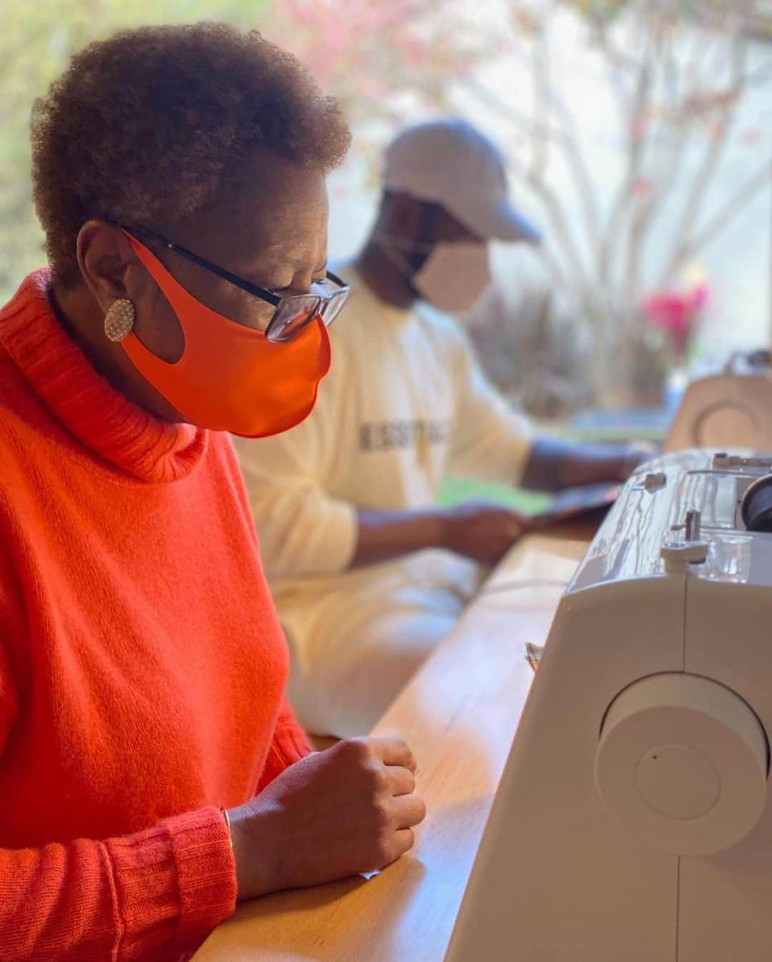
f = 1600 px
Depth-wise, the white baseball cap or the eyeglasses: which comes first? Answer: The eyeglasses
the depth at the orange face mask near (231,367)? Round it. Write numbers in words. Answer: One hundred nine centimetres
